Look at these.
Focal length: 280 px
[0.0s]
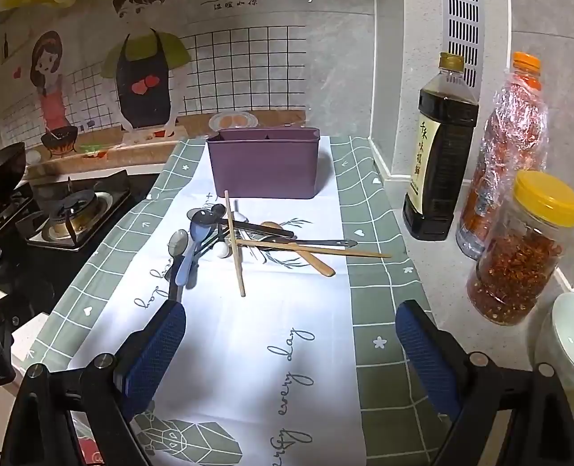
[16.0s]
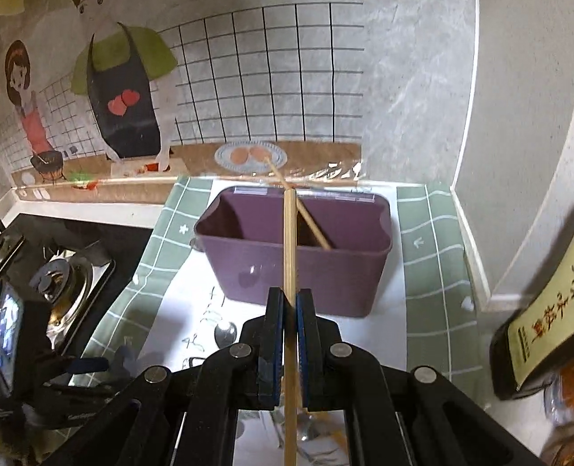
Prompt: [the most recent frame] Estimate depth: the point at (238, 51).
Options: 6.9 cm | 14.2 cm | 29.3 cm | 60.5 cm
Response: 29.3 cm

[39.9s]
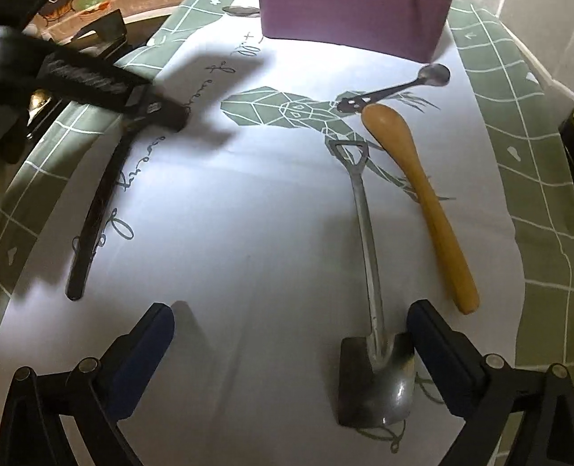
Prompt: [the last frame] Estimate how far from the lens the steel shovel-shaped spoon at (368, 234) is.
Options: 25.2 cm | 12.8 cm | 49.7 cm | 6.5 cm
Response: 12.8 cm

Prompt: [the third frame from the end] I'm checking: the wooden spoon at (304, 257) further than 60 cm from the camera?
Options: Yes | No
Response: No

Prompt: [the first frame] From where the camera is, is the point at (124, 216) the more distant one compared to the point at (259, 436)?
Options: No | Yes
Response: Yes

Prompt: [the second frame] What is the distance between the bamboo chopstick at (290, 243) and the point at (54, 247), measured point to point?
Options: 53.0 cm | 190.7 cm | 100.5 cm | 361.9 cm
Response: 53.0 cm

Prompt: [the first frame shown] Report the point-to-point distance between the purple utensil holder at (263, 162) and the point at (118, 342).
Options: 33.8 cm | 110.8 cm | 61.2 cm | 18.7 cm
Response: 33.8 cm

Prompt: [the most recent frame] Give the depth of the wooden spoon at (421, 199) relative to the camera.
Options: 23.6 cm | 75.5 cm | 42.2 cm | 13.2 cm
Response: 13.2 cm

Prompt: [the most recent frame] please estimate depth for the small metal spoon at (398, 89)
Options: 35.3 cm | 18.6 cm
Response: 18.6 cm

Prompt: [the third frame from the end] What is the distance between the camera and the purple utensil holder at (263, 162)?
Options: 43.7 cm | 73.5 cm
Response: 43.7 cm

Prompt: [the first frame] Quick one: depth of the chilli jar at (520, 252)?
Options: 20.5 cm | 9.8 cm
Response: 20.5 cm

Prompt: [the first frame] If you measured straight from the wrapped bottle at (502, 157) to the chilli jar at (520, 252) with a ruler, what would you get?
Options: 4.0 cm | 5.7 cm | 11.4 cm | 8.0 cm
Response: 11.4 cm

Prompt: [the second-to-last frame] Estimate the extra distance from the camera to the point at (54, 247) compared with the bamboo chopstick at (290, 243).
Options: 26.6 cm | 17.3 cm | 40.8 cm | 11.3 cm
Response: 26.6 cm

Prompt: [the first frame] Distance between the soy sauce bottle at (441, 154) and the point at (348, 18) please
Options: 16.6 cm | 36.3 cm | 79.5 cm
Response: 36.3 cm

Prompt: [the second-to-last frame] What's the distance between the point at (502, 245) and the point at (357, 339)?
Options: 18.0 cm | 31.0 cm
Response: 18.0 cm

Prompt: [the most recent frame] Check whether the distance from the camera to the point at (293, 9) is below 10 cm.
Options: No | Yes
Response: No

